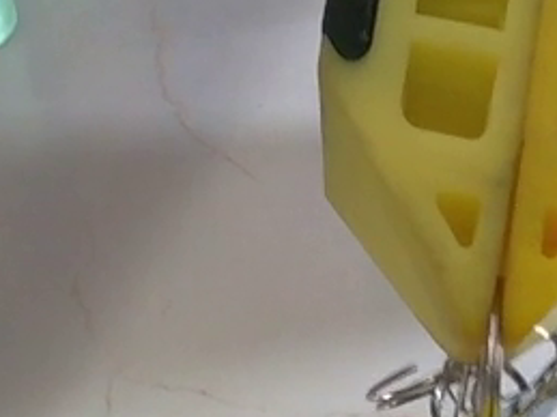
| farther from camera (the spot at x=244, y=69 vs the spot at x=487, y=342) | spot at x=244, y=69 |
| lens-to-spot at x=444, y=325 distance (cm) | 9.7 |
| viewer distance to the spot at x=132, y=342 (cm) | 33.9 |
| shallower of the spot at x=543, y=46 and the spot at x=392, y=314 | spot at x=543, y=46 |
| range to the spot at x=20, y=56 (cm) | 49.1 |
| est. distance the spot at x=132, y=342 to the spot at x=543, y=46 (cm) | 27.0 |
